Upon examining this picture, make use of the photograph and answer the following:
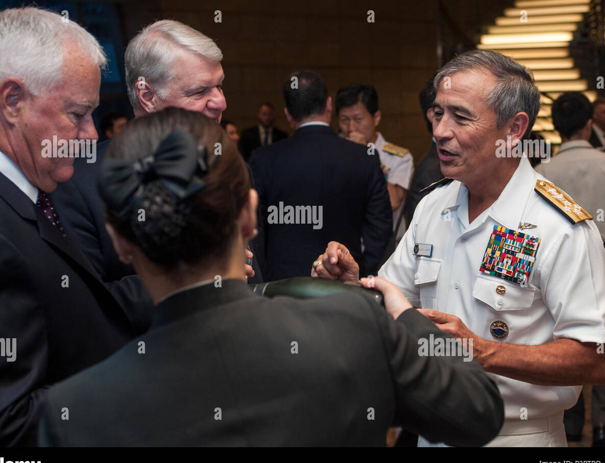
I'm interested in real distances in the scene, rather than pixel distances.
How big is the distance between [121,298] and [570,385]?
116cm

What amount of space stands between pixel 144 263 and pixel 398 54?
10199mm

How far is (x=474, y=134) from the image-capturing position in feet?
5.70

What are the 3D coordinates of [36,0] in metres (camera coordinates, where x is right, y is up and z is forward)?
(-3.89, 3.37, 9.47)

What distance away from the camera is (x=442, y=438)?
104 centimetres

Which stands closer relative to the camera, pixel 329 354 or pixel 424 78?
pixel 329 354

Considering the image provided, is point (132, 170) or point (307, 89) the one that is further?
point (307, 89)

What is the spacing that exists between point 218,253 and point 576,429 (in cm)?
347

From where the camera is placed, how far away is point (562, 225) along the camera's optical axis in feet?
5.38

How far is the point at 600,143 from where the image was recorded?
6.29m

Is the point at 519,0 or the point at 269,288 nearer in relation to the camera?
the point at 269,288

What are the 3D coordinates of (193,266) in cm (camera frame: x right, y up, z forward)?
(-16, -5, 95)

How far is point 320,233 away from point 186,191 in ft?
8.78

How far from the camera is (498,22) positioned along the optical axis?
402 inches

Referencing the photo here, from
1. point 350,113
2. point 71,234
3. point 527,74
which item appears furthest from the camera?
point 350,113

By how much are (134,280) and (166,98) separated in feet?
1.92

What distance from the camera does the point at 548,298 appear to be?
163 centimetres

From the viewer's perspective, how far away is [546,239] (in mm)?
1641

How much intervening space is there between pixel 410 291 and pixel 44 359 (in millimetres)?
1139

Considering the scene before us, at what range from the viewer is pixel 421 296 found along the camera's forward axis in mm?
1916

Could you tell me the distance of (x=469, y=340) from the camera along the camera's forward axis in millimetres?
1499

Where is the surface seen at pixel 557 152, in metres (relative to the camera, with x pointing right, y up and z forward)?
(1.62, 0.50, 4.14)

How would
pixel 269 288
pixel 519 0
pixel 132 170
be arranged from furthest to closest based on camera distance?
pixel 519 0, pixel 269 288, pixel 132 170
